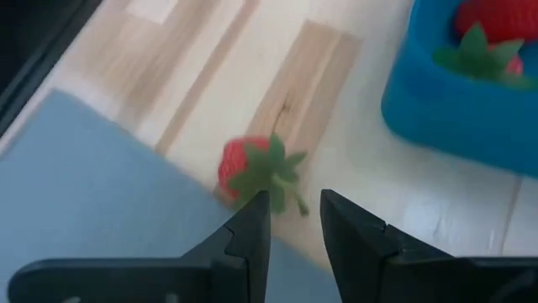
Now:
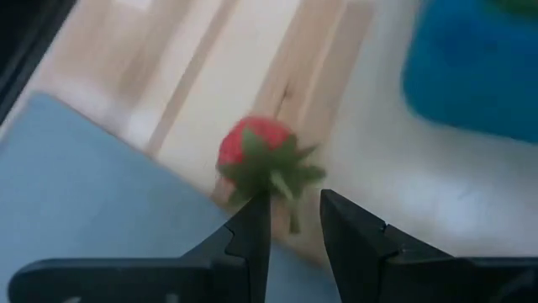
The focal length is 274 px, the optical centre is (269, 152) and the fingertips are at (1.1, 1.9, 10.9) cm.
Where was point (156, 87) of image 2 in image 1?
[168, 94]
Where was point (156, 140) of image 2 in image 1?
[166, 141]
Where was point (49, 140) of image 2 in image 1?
[64, 133]
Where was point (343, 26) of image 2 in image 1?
[335, 55]
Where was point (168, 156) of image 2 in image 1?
[175, 156]
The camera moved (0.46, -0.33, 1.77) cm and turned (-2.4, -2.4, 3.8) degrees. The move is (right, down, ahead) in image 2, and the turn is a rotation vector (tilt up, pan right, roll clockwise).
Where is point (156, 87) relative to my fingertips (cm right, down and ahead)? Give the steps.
In image 1: (168, 94)
Lens distortion: small
Without the rotation = (168, 94) rotated by (2.4, 2.4, -3.8) degrees = (176, 89)
Parallax in x = 176 - 156 = 20 px
Pixels from centre = 176 - 269 = -93 px
Depth = (focal length · move right - pixels from centre · move ahead) / parallax = (274 · 0.46 - (-93) · 1.77) / 20 = (126.04 - (-164.61)) / 20 = 290.65 / 20 = 14.5 cm
Right of the camera = (x - centre x) · depth / focal length = (156 - 269) · 14.5 / 274 = -6.0 cm
Down from the camera = (y - centre y) · depth / focal length = (87 - 152) · 14.5 / 274 = -3.4 cm
From the fingertips = (right, down, depth) - fingertips = (-6.0, -3.4, 14.5) - (1.1, 1.9, 10.9) = (-7.1, -5.3, 3.6) cm
If I closed now, would that point be between the fingertips? no
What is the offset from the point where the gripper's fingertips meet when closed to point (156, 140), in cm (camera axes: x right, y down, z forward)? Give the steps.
In image 1: (166, 141)
Lens distortion: small
Without the rotation = (166, 141) rotated by (2.4, 2.4, -3.8) degrees = (178, 136)
Parallax in x = 178 - 156 = 22 px
Pixels from centre = 178 - 269 = -91 px
Depth = (focal length · move right - pixels from centre · move ahead) / parallax = (274 · 0.46 - (-91) · 1.77) / 22 = (126.04 - (-161.07)) / 22 = 287.11 / 22 = 13.1 cm
Right of the camera = (x - centre x) · depth / focal length = (156 - 269) · 13.1 / 274 = -5.4 cm
Down from the camera = (y - centre y) · depth / focal length = (140 - 152) · 13.1 / 274 = -0.6 cm
From the fingertips = (right, down, depth) - fingertips = (-5.4, -0.6, 13.1) - (1.1, 1.9, 10.9) = (-6.5, -2.5, 2.2) cm
If I closed now, would that point be between the fingertips? no
